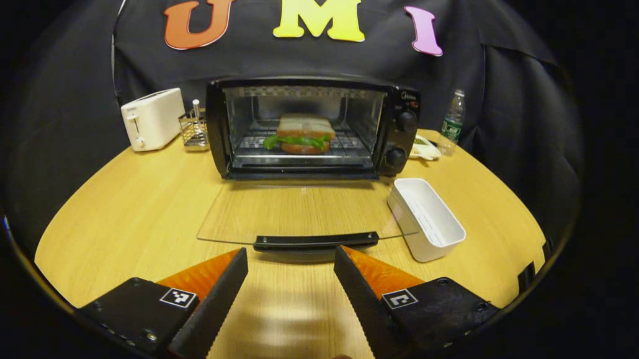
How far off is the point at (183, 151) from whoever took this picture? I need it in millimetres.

389 mm

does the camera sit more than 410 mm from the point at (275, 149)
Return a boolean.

false

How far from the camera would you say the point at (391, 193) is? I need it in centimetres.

29.4 cm

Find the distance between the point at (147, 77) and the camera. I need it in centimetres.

43.2 cm

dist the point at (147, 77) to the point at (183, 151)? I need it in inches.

19.0 in

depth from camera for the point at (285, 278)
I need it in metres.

0.191 m

